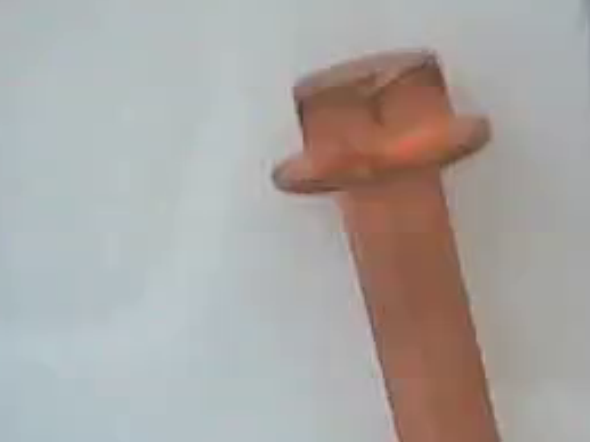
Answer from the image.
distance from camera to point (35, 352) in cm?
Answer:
20.5 centimeters
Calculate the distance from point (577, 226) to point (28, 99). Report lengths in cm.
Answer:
11.9 centimeters
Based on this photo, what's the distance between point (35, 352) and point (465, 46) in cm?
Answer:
11.3 centimeters
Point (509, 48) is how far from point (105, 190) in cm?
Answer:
9.3 centimeters
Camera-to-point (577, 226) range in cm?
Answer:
22.5 centimeters
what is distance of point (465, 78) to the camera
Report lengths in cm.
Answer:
23.0 centimeters
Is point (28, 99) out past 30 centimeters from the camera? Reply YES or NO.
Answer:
NO
